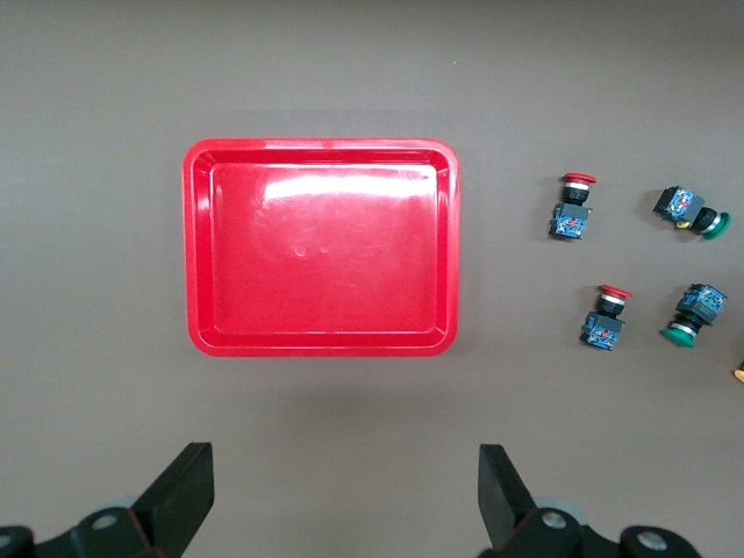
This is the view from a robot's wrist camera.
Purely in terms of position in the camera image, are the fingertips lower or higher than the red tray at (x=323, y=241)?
Lower.
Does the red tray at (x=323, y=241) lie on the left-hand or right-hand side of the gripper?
Left.
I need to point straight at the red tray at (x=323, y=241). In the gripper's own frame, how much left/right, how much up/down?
Left by 0.056 m, up by 0.080 m.
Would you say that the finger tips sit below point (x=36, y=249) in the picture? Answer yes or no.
Yes.
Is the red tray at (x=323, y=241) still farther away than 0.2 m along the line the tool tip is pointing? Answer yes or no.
Yes.
